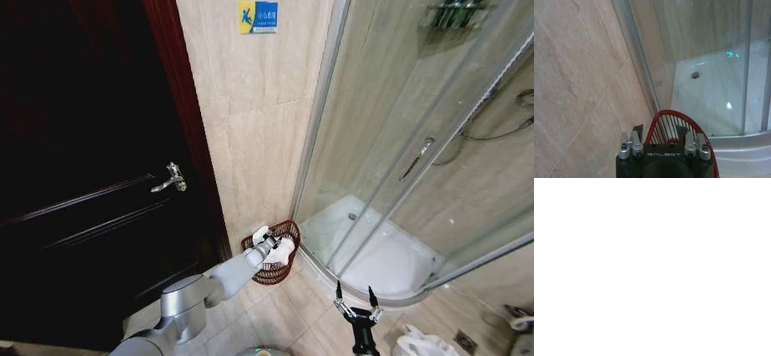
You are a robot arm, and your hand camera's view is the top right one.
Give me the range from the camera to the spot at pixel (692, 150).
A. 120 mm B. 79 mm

A. 120 mm

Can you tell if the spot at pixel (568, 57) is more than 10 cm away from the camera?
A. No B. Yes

B. Yes

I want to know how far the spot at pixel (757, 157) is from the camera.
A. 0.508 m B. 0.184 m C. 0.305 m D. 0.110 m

A. 0.508 m

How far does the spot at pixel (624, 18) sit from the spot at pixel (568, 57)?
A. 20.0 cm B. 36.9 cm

A. 20.0 cm

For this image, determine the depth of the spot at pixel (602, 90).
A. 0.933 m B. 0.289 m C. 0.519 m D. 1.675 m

B. 0.289 m

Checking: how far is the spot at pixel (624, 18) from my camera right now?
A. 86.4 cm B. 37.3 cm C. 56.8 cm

B. 37.3 cm

